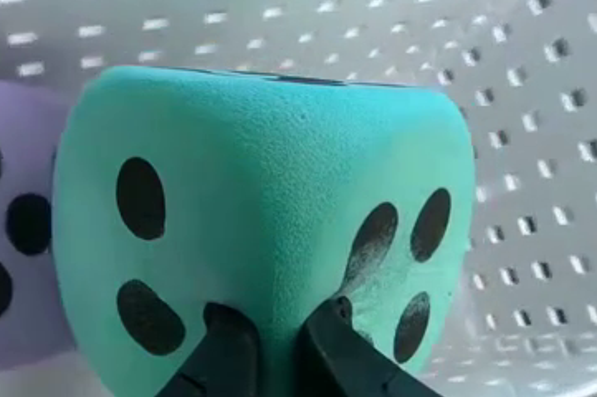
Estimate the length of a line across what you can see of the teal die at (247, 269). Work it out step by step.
Physical span: about 10.0 cm
Edge pixels: (54, 253), (453, 287)
Span in pixels = sqrt((453 - 54)^2 + (287 - 253)^2) = 400 px
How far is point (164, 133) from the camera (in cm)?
10.1
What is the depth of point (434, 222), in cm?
11.9
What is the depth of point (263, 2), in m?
0.17
